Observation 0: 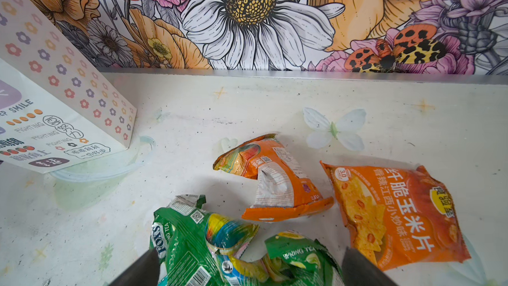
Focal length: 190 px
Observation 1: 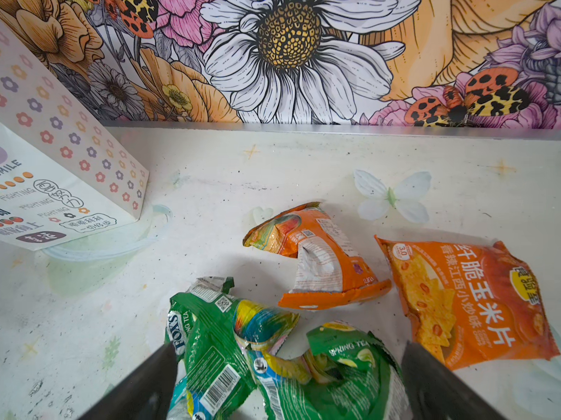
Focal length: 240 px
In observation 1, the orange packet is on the right.
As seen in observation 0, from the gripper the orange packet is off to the right.
